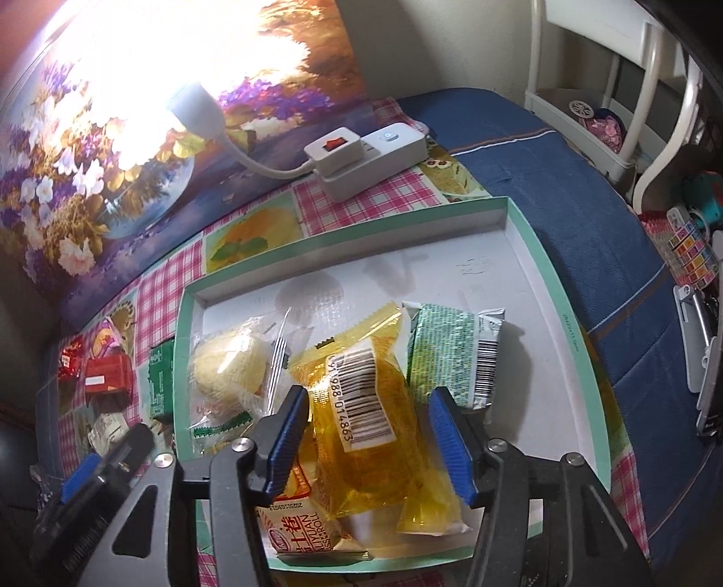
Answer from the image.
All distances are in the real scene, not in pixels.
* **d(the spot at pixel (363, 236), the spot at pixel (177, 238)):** 24.9 cm
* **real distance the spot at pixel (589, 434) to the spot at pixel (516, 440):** 5.5 cm
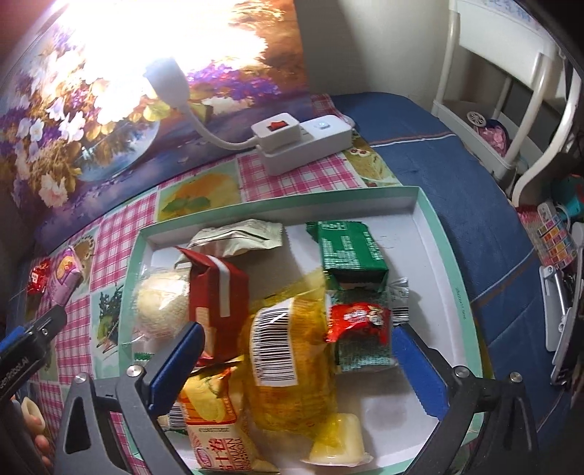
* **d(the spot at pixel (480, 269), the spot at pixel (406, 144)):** 19.4 cm
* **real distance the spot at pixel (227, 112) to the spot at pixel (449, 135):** 34.4 cm
